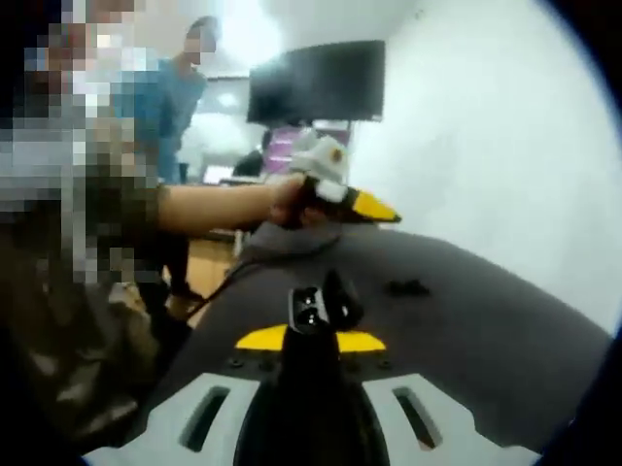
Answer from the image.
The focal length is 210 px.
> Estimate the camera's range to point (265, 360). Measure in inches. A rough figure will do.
Close to 3 inches.
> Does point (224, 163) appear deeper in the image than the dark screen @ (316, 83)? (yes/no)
yes
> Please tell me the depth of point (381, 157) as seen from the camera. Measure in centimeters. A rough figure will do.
It's 133 centimeters away.
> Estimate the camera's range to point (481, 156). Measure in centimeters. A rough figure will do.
Point (481, 156) sits about 52 centimeters away.
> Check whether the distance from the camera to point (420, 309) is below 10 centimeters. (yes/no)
no
